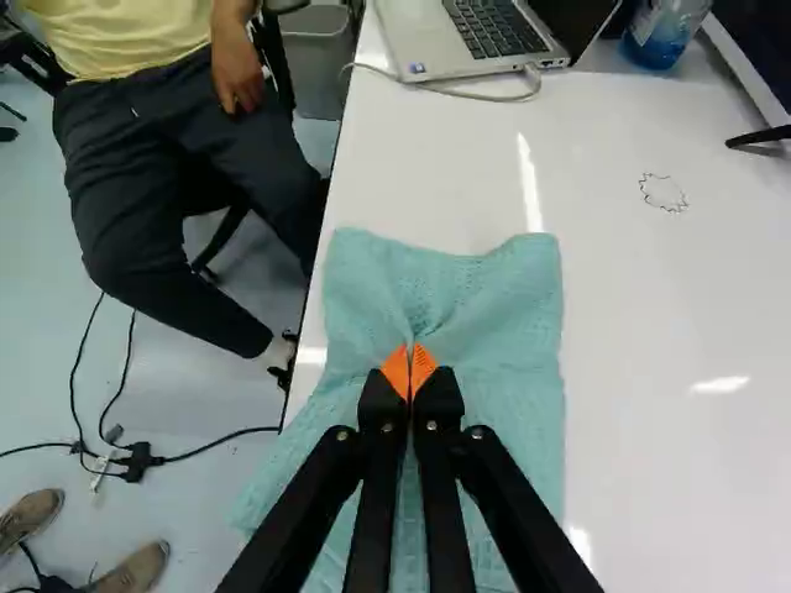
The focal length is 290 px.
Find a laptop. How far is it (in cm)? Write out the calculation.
Pixel: (438, 40)
Edges: (386, 41), (592, 41)
Size in pixels = 592 - 386 = 206 px
Physical size ≈ 25.8 cm
Distance = focal length · physical size / size in pixels = 290 · 25.8 / 206 = 36.3 cm
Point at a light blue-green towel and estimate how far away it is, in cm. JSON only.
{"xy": [487, 311], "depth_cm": 22.2}
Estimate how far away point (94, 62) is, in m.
0.534
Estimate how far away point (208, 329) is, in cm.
69.2
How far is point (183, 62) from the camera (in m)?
0.574
